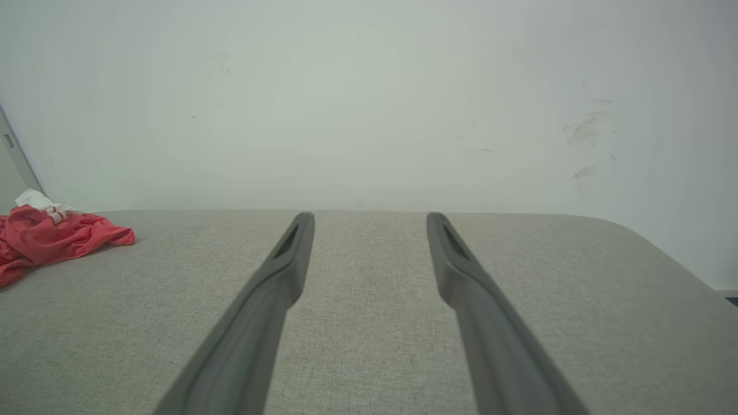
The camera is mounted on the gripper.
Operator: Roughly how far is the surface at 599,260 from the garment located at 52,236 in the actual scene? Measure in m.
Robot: 0.739
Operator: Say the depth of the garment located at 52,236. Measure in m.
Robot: 0.377
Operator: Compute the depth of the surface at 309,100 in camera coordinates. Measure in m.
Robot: 0.600
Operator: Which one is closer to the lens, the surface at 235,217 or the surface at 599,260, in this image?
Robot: surface at 599,260
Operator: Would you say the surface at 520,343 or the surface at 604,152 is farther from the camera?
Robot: surface at 604,152
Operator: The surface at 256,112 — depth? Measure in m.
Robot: 0.626
